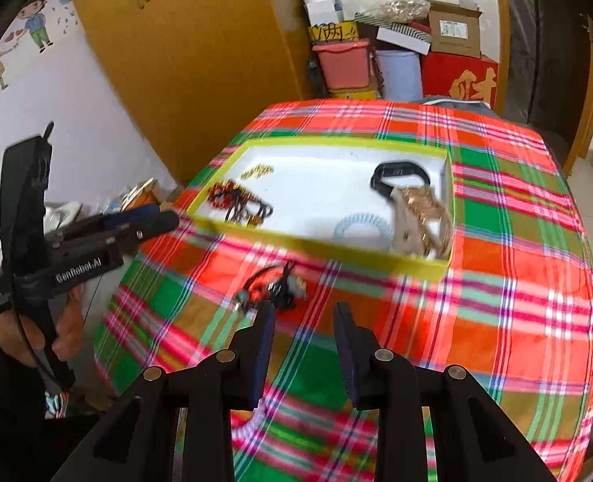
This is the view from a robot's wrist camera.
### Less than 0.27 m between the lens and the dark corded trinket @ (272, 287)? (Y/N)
Y

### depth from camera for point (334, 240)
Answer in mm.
It's about 231 mm away.

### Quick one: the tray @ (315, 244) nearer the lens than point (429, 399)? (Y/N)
N

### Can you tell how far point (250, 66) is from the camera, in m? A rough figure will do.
Around 0.65 m.

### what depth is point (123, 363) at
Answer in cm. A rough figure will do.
I'd estimate 21 cm.

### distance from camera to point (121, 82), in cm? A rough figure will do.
About 70 cm from the camera.

